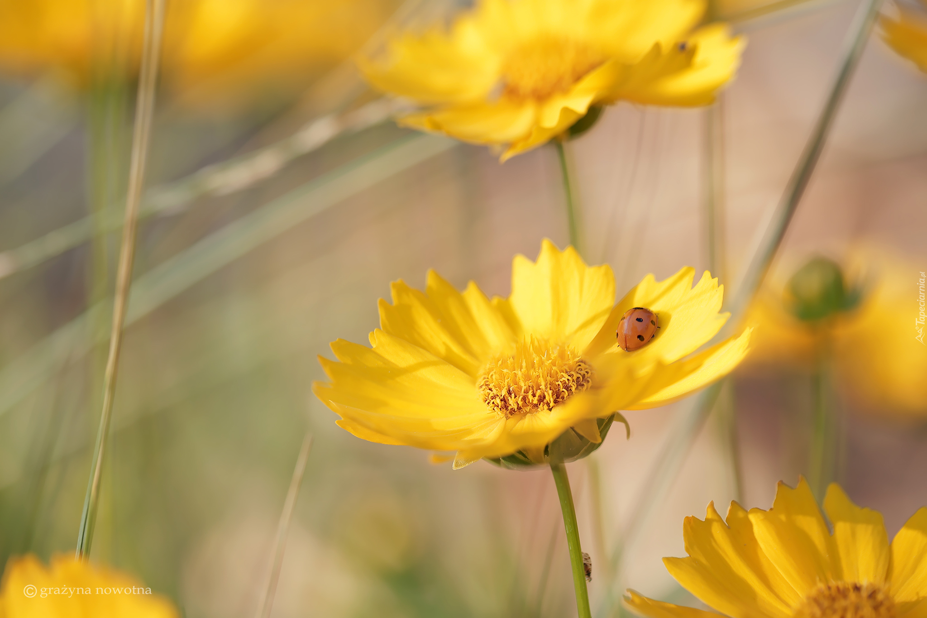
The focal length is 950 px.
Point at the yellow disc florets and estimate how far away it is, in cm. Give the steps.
Pixel: (533, 378)
Edges: (479, 390), (590, 366)
Apparent size = sqrt((590 - 479)**2 + (390 - 366)**2) = 114 px
Real size ~ 1.2 cm
Distance from the camera = focal length * real size / apparent size = 950 * 1.2 / 114 = 10.0 cm
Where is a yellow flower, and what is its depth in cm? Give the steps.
Pixel: (521, 359)
Edges: (317, 392), (747, 336)
Apparent size = sqrt((747 - 317)**2 + (392 - 336)**2) = 434 px
Real size ~ 4.6 cm
Distance from the camera = focal length * real size / apparent size = 950 * 4.6 / 434 = 10.1 cm
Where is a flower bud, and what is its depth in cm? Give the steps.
Pixel: (819, 291)
Edges: (785, 294), (857, 290)
Apparent size = sqrt((857 - 785)**2 + (294 - 290)**2) = 72 px
Real size ~ 1.2 cm
Distance from the camera = focal length * real size / apparent size = 950 * 1.2 / 72 = 15.8 cm
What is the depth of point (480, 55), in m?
0.152
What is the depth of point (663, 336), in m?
0.097
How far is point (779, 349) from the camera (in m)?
0.193
